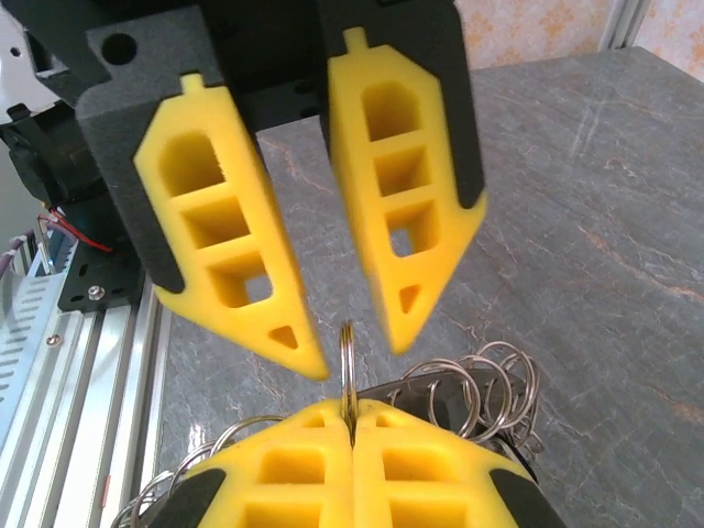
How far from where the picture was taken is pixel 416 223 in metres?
0.100

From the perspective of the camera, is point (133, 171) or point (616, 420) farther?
point (616, 420)

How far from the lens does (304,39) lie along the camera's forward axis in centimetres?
10.2

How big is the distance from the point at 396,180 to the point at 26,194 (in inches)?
22.83

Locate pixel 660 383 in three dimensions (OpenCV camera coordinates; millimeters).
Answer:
(218, 88, 305)

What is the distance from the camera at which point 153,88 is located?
0.077m

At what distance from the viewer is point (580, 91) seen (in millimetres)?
598

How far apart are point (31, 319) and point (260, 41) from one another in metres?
0.399

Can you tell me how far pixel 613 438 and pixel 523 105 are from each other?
448mm

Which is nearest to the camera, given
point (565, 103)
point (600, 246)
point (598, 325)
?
point (598, 325)

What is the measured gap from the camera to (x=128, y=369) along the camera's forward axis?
0.340 meters

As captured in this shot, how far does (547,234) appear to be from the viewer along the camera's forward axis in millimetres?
412

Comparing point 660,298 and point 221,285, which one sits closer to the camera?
point 221,285

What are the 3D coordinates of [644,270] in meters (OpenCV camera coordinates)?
(0.254, 0.008, 0.376)

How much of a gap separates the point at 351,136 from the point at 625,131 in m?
0.569

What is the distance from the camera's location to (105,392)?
0.327 meters

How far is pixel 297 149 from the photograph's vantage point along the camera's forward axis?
0.538 meters

